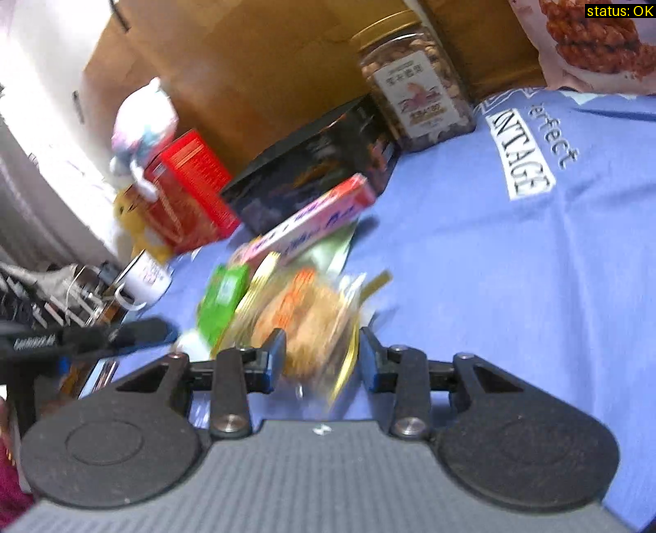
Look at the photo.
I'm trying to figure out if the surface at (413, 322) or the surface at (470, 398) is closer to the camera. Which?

The surface at (470, 398).

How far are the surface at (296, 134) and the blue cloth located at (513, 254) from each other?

Roughly 34.3 centimeters.

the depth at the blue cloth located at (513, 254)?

Roughly 13.8 centimeters.

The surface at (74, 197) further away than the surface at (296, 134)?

Yes.

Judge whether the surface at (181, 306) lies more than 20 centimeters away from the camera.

Yes.

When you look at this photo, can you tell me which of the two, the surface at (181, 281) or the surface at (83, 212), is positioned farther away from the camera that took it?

The surface at (83, 212).

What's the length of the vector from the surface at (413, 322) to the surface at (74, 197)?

Roughly 92.9 centimeters.

